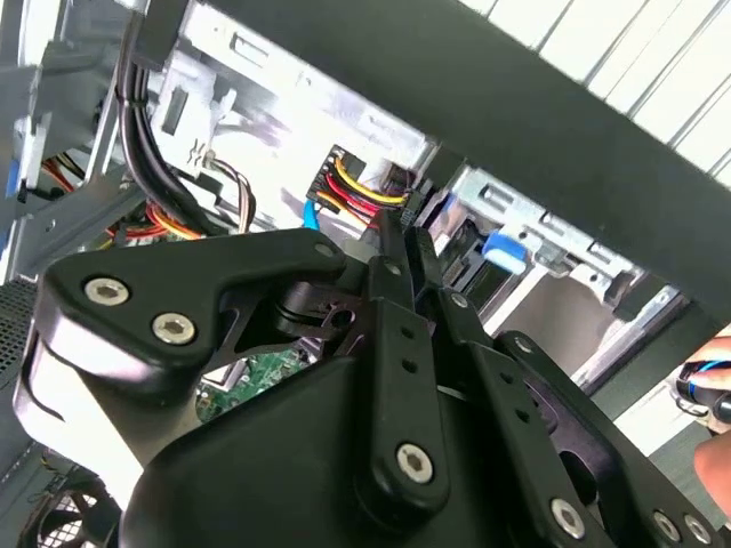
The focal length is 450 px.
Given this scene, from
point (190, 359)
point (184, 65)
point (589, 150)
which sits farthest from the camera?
point (184, 65)

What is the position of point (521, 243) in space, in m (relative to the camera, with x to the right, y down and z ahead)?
(0.059, -0.011, 0.171)

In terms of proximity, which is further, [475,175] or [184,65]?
[184,65]

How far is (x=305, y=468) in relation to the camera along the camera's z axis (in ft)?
0.209

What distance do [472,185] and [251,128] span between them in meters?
0.206

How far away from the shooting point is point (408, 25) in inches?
4.96

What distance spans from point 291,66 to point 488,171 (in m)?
0.068

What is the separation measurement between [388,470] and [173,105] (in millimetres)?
244

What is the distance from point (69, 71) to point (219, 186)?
0.110m

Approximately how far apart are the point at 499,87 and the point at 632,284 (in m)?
0.092

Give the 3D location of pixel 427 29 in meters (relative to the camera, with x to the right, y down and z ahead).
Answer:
(0.018, -0.068, 0.126)

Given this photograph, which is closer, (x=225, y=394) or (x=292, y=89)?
(x=292, y=89)

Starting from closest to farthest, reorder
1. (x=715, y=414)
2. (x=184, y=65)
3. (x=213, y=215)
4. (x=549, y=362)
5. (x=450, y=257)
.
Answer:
(x=549, y=362), (x=450, y=257), (x=184, y=65), (x=213, y=215), (x=715, y=414)

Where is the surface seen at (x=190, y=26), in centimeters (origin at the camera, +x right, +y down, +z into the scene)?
(-5.1, -7.1, 13.0)

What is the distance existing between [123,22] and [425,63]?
12.0cm

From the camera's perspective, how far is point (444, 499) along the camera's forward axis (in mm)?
62

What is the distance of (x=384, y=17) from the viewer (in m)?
0.125

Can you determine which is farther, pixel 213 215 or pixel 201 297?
pixel 213 215

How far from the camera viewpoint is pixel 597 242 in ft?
0.510

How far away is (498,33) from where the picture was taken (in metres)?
0.126

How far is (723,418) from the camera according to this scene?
35.9 cm

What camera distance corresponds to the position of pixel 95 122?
29.1 centimetres

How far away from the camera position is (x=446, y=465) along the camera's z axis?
6.6 cm
